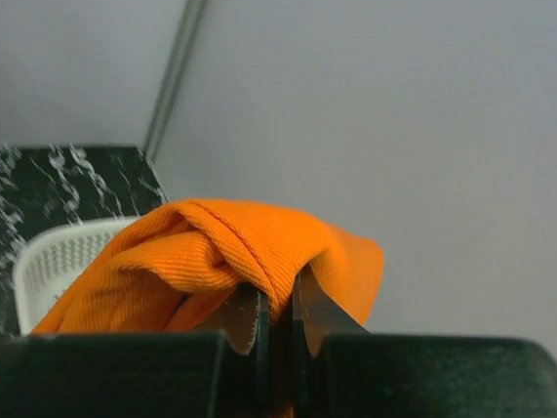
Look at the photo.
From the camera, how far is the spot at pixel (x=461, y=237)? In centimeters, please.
37.6
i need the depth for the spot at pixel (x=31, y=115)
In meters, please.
0.640
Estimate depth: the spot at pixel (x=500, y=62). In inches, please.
13.2
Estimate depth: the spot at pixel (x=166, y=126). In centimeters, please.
76.3
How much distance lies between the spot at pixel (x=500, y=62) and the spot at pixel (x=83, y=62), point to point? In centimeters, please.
58.9
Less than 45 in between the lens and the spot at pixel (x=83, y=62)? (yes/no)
Yes
